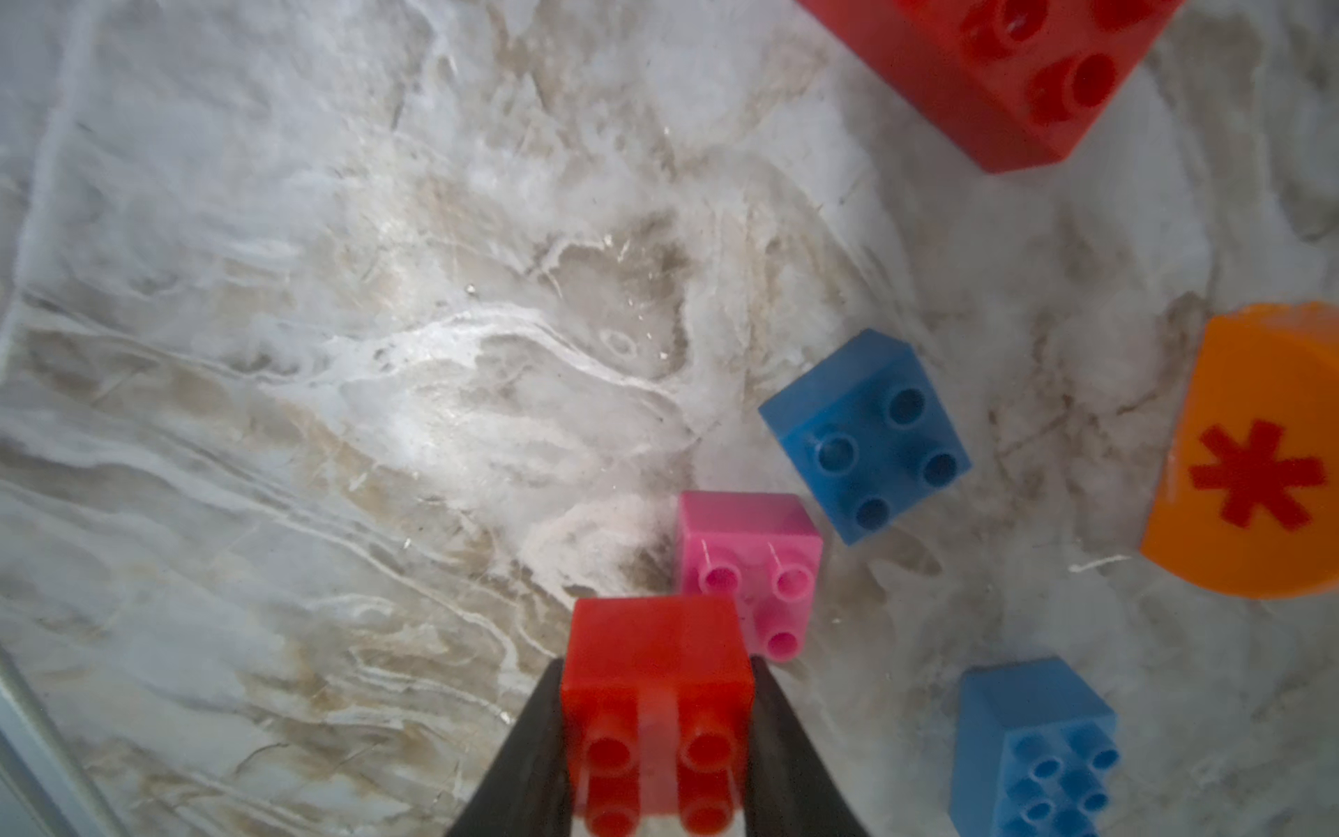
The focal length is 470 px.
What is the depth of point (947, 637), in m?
0.142
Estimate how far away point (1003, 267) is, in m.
0.108
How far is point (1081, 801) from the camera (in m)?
0.133
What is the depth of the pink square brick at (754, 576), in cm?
10.6
